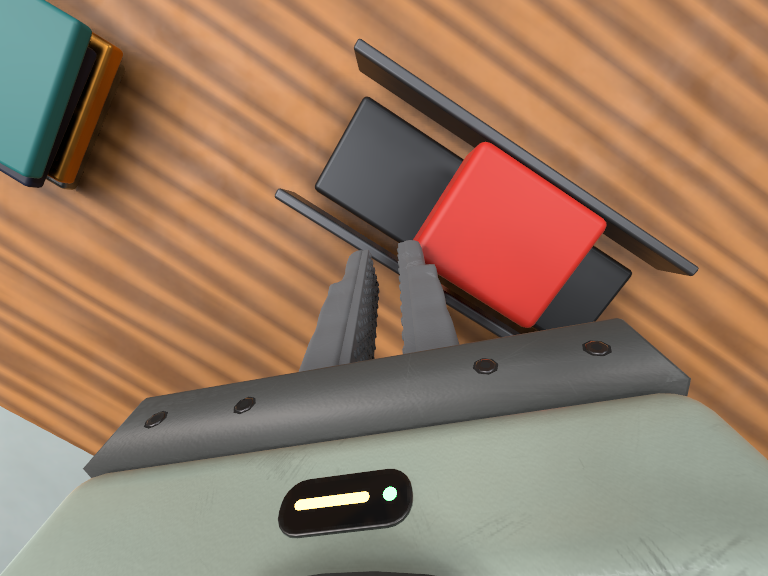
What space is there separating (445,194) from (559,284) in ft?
0.25

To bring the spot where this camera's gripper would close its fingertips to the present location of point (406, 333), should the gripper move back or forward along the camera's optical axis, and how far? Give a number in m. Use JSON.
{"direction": "back", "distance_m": 0.082}

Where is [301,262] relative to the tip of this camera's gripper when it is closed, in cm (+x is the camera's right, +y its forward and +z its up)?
(-6.6, 8.3, 0.8)

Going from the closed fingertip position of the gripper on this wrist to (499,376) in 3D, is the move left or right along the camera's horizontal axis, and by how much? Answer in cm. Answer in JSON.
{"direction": "right", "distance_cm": 1.9}

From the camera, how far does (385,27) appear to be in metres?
0.23

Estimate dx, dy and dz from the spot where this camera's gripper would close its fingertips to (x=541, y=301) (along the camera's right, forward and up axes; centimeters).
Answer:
(8.2, -0.1, -1.9)

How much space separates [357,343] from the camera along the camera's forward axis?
0.11 m

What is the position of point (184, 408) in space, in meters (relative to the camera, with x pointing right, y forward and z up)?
(-0.044, 0.076, -0.027)

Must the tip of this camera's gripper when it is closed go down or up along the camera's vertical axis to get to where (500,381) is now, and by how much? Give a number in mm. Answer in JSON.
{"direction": "down", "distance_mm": 29}

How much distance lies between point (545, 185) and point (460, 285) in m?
0.07

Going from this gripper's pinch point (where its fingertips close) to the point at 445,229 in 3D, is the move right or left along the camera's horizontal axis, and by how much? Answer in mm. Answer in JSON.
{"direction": "right", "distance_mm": 30}

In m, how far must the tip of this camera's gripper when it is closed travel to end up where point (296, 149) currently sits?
0.13

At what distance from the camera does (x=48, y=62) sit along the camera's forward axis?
202mm

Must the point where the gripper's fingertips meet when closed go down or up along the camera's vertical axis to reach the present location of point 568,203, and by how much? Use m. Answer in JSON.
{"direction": "up", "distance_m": 0.031}

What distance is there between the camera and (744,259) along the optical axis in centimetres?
25.8

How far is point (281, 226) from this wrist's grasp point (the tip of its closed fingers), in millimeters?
118

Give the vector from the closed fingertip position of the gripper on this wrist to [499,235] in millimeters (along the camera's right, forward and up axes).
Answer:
(58, -7, 16)

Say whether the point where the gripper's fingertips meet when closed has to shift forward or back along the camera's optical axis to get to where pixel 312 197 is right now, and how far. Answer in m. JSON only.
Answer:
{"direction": "forward", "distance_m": 0.073}

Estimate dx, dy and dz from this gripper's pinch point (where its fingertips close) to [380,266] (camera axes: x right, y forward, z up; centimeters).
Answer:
(-0.5, 8.2, 0.5)

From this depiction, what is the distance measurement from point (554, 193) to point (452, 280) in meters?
0.07
